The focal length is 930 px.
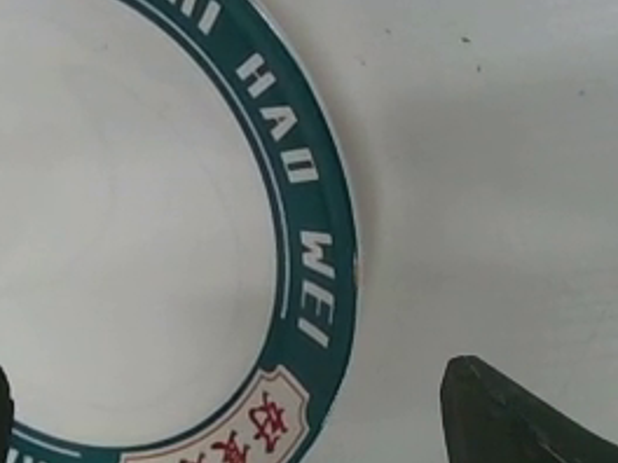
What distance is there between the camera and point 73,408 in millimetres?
265

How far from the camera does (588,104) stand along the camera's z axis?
7.54 inches

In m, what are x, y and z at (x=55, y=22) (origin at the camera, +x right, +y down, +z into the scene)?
(-0.063, -0.052, 0.227)

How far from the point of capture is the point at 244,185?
0.22 metres

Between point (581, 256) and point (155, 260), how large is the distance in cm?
10.5

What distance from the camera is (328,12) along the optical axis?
0.671ft

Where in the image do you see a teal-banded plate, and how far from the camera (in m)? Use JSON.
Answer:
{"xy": [66, 195], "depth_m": 0.242}

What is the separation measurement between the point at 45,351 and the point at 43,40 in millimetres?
89

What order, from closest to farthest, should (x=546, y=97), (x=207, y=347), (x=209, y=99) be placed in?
(x=546, y=97)
(x=209, y=99)
(x=207, y=347)

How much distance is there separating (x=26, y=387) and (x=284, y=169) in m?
0.11

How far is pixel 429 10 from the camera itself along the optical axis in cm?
19.7

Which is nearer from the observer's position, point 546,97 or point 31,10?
point 546,97

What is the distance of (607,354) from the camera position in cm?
20.7

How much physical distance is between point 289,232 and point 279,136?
2.4cm

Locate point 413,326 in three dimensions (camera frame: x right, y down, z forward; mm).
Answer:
(24, 23, 221)

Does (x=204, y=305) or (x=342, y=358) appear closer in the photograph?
(x=342, y=358)

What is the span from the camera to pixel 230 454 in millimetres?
240

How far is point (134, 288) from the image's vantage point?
0.800 feet
